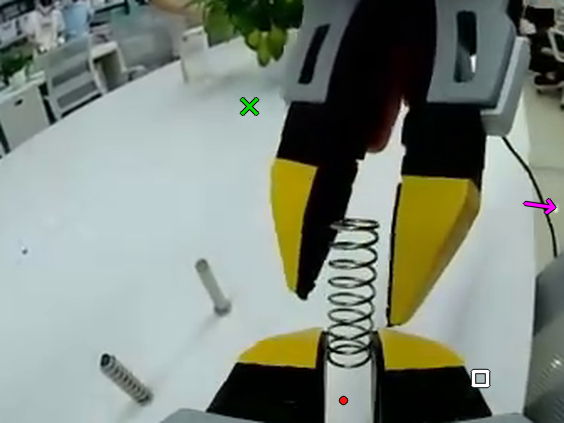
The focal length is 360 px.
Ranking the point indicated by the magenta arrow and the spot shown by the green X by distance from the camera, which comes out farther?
The point indicated by the magenta arrow.
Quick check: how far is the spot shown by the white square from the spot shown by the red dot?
10 cm.
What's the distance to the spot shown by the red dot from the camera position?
22 cm.
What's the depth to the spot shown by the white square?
20 cm.
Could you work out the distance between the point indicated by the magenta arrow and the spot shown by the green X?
158 cm.
